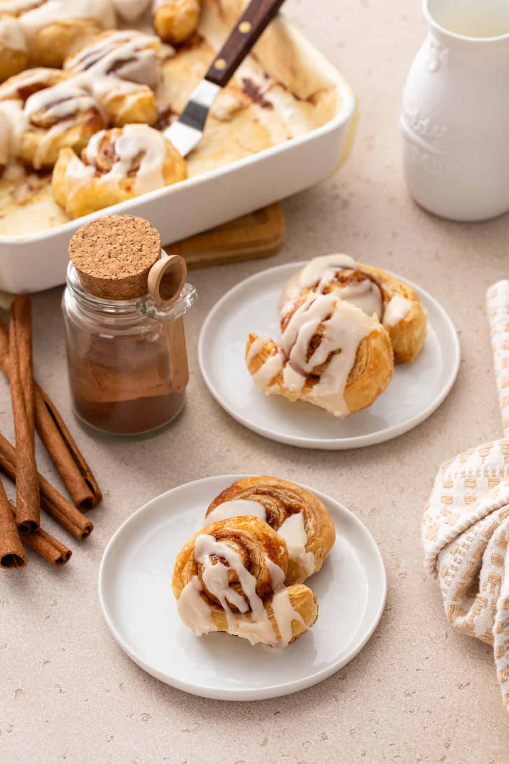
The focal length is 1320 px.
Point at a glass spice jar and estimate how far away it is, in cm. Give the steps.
Location: (124, 358)
Endpoints: (71, 262), (144, 431)
Size in the image = sqrt((144 - 71)^2 + (431 - 262)^2) = 184 px
Physical size ≈ 10.9 cm
Depth = focal length * physical size / size in the image = 1320 * 10.9 / 184 = 78.2 cm
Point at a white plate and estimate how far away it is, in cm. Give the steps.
Location: (218, 652)
Endpoints: (99, 588), (376, 622)
Size in the image = sqrt((376 - 99)^2 + (622 - 588)^2) = 279 px
Physical size ≈ 15.3 cm
Depth = focal length * physical size / size in the image = 1320 * 15.3 / 279 = 72.4 cm
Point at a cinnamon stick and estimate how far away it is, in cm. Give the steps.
Location: (23, 414)
Endpoints: (18, 295), (27, 531)
Size in the image = sqrt((27 - 18)^2 + (531 - 295)^2) = 236 px
Physical size ≈ 14.6 cm
Depth = focal length * physical size / size in the image = 1320 * 14.6 / 236 = 81.7 cm
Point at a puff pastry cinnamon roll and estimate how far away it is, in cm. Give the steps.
Location: (323, 355)
Endpoints: (246, 351), (392, 360)
Size in the image = sqrt((392 - 246)^2 + (360 - 351)^2) = 146 px
Physical size ≈ 8.8 cm
Depth = focal length * physical size / size in the image = 1320 * 8.8 / 146 = 79.6 cm
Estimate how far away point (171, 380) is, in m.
0.804
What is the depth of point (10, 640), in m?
0.729
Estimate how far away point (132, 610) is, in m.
0.730
